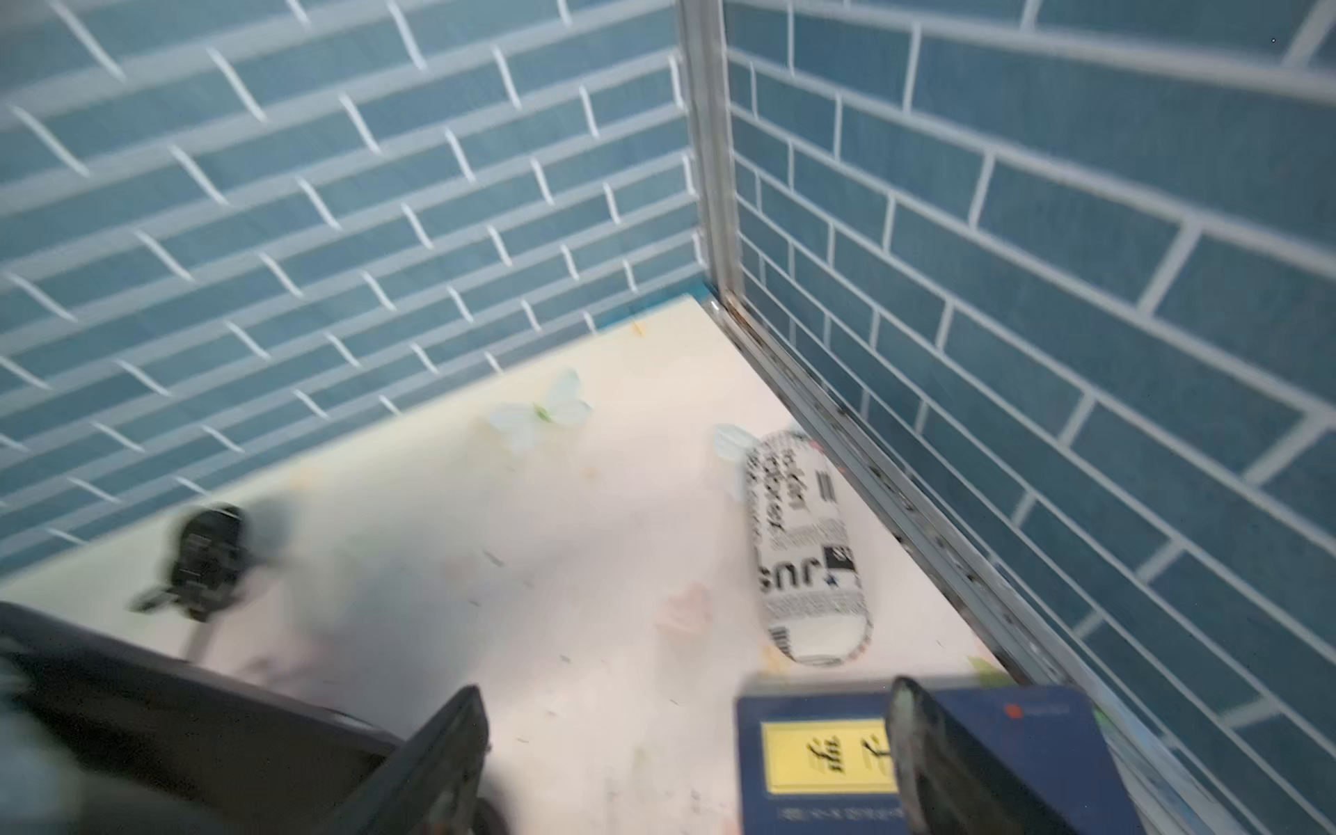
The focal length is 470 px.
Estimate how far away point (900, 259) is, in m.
0.333
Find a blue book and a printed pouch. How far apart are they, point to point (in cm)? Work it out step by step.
Blue book: pixel (809, 760), depth ≈ 25.9 cm
Printed pouch: pixel (801, 557), depth ≈ 31.1 cm
Gap across the image ≈ 9.2 cm
Depth gap = 31.1 - 25.9 = 5.2 cm
Straight-line distance = √(gap across the image² + depth gap²) = √(9.2² + 5.2²) = 10.6 cm
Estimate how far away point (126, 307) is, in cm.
41.2
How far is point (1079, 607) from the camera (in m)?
0.294
